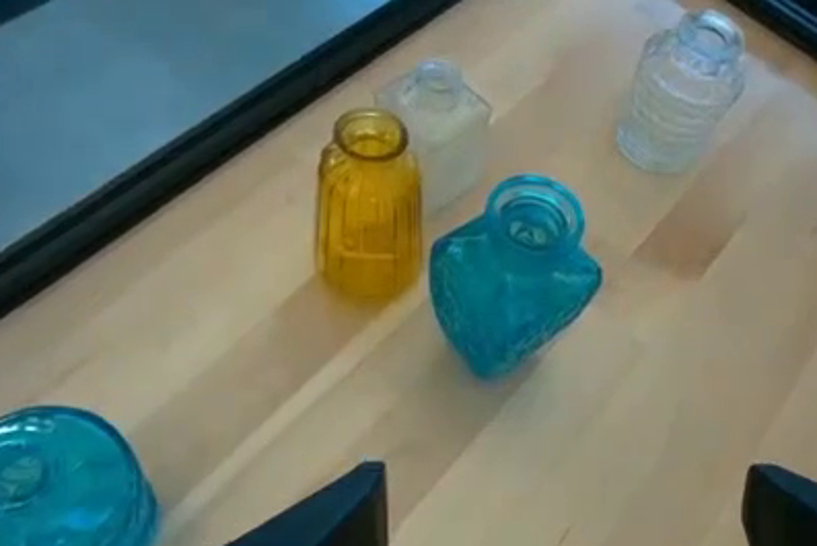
Which way should the wrist shift in the image, left or right, to go from hovering above the teal squarish vase seen at (513, 273) to hovering above the yellow vase seen at (367, 225)?
A. right B. left
B
If the photo were rotated 180 degrees, which side of the yellow vase seen at (367, 225) would the teal squarish vase seen at (513, 273) be on, left or right?
A. left B. right
A
